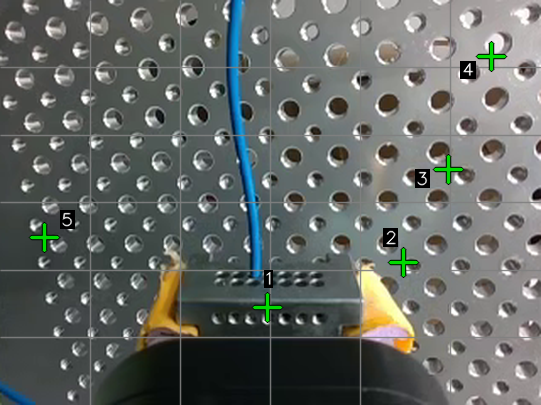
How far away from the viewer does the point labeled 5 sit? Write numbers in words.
twenty-five centimetres
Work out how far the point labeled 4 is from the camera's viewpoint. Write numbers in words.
twenty centimetres
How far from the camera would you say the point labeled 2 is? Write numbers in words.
twenty-three centimetres
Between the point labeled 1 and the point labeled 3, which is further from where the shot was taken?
the point labeled 3
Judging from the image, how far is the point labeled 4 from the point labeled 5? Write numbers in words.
twenty-two centimetres
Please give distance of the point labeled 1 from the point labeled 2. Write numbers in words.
thirteen centimetres
